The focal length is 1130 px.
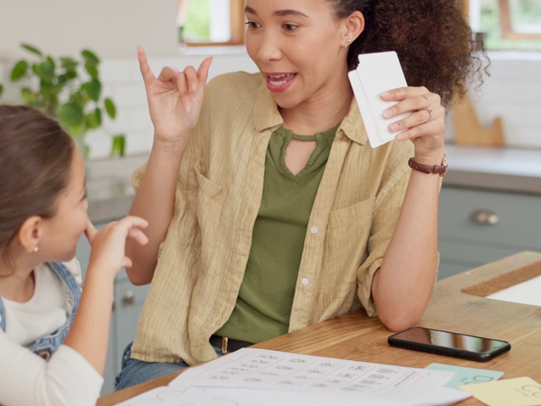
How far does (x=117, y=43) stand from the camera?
13.2ft

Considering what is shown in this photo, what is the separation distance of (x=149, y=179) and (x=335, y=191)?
0.35 metres

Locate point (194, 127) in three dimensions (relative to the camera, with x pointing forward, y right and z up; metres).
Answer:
(2.23, -0.15, 0.15)

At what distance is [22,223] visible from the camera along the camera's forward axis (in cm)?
162

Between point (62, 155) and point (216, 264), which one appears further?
point (216, 264)

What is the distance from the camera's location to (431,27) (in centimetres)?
218

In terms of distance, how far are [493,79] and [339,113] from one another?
2.75 meters

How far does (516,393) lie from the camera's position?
156 centimetres

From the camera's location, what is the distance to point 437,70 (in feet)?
7.26

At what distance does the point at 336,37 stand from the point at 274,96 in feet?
0.52

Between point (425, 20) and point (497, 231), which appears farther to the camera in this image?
point (497, 231)

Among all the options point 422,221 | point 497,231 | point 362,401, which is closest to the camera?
point 362,401

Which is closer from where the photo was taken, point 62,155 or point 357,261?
point 62,155

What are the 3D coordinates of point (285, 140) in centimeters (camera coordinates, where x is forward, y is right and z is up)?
(215, 3, 12)

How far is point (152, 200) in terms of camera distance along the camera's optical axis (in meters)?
2.13

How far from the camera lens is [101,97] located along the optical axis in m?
3.92

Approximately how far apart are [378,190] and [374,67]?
360mm

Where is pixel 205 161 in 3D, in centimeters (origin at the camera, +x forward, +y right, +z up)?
(221, -13, 8)

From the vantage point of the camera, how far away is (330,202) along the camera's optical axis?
2060mm

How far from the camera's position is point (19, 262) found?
1687 millimetres

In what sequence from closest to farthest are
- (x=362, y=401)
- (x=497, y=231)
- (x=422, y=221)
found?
1. (x=362, y=401)
2. (x=422, y=221)
3. (x=497, y=231)

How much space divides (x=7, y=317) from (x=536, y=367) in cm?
79

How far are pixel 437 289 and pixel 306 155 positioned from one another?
38cm
